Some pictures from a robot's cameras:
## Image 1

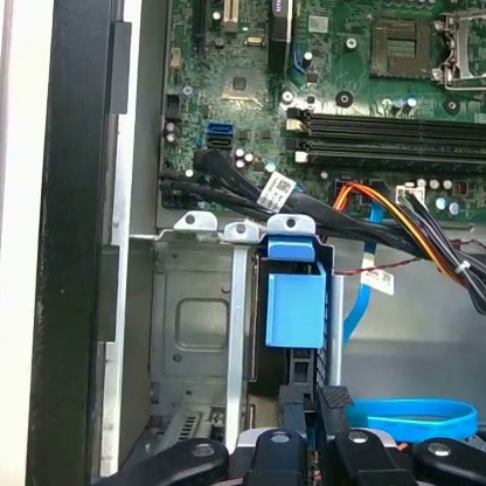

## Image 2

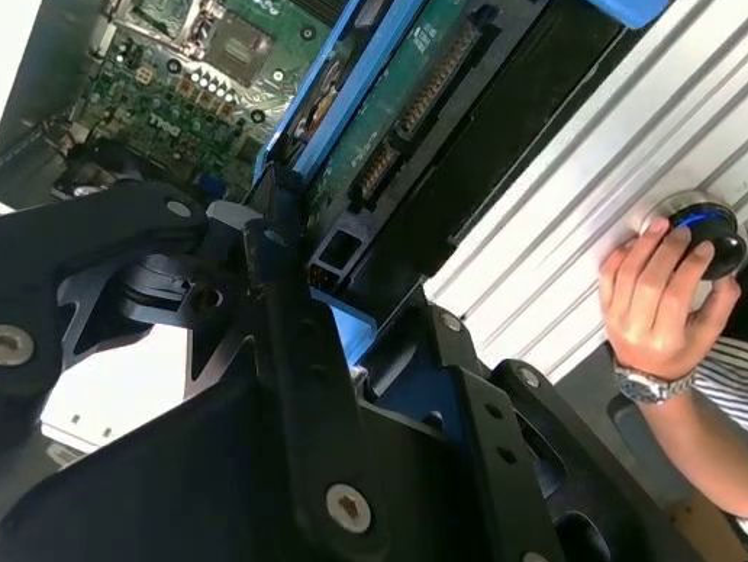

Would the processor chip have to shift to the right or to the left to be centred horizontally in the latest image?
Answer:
Right
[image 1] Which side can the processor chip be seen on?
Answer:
Right
